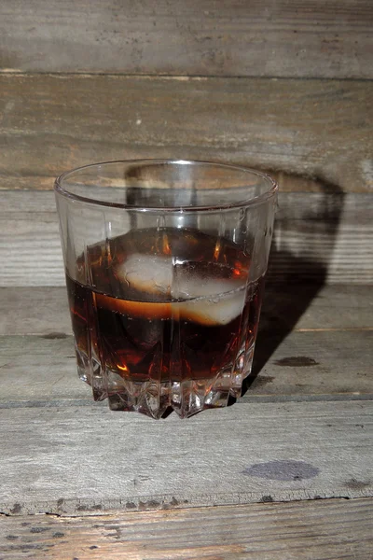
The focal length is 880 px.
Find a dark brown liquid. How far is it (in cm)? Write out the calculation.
Pixel: (163, 306)
Edges: (70, 308), (260, 302)
Span in pixels = √((260 − 70)² + (308 − 302)²) = 190 px
Actual span ≈ 7.3 cm
Distance = focal length × actual span ÷ span in pixels = 880 × 7.3 ÷ 190 = 33.8 cm
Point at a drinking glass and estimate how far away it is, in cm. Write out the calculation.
Pixel: (165, 279)
Edges: (161, 415), (165, 160)
Span in pixels = √((165 − 161)² + (415 − 160)²) = 255 px
Actual span ≈ 9.8 cm
Distance = focal length × actual span ÷ span in pixels = 880 × 9.8 ÷ 255 = 33.8 cm
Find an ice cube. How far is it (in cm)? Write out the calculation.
Pixel: (214, 308)
Edges: (180, 315), (243, 301)
Span in pixels = √((243 − 180)² + (315 − 301)²) = 65 px
Actual span ≈ 2.4 cm
Distance = focal length × actual span ÷ span in pixels = 880 × 2.4 ÷ 65 = 32.5 cm
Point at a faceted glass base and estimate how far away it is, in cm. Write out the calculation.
Pixel: (166, 391)
Edges: (82, 380), (241, 387)
Span in pixels = √((241 − 82)² + (387 − 380)²) = 159 px
Actual span ≈ 6.3 cm
Distance = focal length × actual span ÷ span in pixels = 880 × 6.3 ÷ 159 = 34.9 cm
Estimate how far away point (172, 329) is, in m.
0.328
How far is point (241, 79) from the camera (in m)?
0.440
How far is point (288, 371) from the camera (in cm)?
38.2
